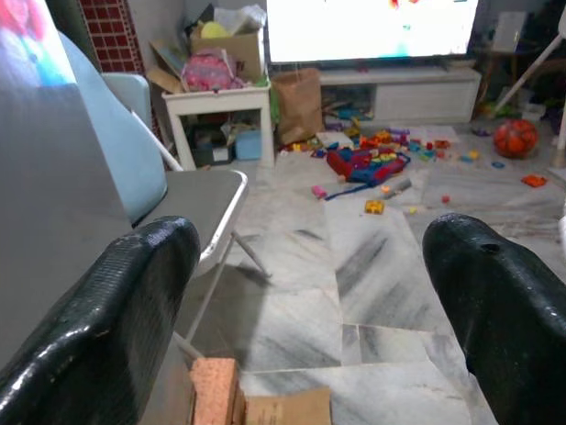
<question>Out of the spot at (374, 263) and the spot at (482, 260), which one is the farther away?</question>
<answer>the spot at (374, 263)</answer>
<question>How far is it from the spot at (209, 373) over to the spot at (464, 341)?</question>
<answer>0.734 m</answer>
<question>Range to the spot at (115, 241)?</question>
<answer>0.079 m</answer>
